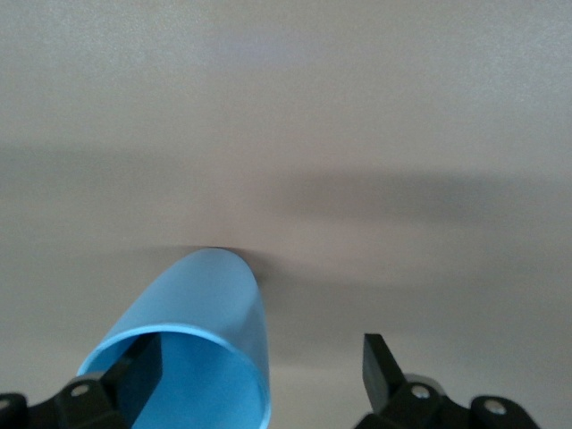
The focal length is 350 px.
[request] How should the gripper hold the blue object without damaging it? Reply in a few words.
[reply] Grip its wall gently
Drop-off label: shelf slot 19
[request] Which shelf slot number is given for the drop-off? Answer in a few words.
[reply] Slot 19
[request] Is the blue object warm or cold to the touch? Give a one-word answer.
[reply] Unknown
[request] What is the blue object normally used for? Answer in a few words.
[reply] Holding drinks
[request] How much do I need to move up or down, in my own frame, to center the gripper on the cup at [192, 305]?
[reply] 2.5 centimetres up.
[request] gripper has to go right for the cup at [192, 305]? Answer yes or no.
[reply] No.
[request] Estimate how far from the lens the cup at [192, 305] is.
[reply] Roughly 14.4 centimetres.
